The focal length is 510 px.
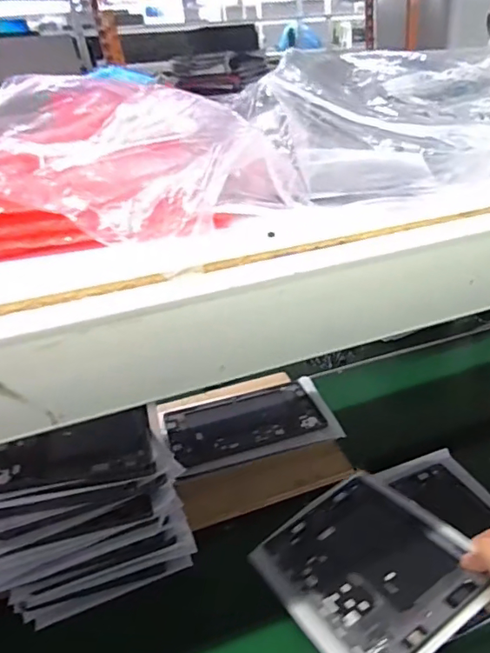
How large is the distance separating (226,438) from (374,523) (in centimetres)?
32.7

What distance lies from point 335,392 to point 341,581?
0.47 m

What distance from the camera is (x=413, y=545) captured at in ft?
1.74

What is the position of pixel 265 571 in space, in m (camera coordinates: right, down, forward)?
(0.025, 0.308, 0.601)

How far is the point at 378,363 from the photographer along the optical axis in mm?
1082

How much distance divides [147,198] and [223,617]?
59.6 centimetres

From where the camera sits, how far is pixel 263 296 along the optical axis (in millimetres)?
269

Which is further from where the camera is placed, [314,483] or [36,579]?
[314,483]

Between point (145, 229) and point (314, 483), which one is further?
point (314, 483)

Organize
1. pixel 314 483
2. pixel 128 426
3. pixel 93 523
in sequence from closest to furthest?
pixel 93 523, pixel 128 426, pixel 314 483

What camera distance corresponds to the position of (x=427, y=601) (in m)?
0.46

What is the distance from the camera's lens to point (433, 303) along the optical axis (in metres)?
0.30

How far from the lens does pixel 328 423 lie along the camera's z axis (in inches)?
33.00

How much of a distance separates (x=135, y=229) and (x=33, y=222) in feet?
0.19

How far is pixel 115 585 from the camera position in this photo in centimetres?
62.3

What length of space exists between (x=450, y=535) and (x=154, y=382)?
0.43 m

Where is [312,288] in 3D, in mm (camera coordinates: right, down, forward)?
(37, -17, 275)

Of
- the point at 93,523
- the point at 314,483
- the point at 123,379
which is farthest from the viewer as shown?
the point at 314,483

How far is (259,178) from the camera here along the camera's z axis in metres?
0.35

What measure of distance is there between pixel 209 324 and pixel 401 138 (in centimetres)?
18.4

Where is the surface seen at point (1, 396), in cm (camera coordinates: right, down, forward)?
(-10.6, 3.6, 25.5)

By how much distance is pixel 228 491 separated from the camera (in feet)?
2.49
